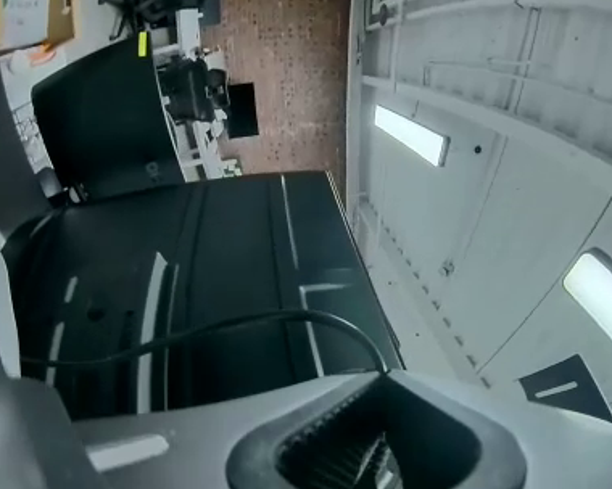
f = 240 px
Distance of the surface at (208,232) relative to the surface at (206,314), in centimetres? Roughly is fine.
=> ~14 cm
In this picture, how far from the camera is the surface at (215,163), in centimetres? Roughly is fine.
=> ~308 cm
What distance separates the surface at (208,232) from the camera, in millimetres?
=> ~379 mm
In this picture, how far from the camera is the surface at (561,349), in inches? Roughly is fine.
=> ~30 in
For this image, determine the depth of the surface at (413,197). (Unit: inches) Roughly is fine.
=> ~91 in
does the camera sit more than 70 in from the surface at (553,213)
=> no
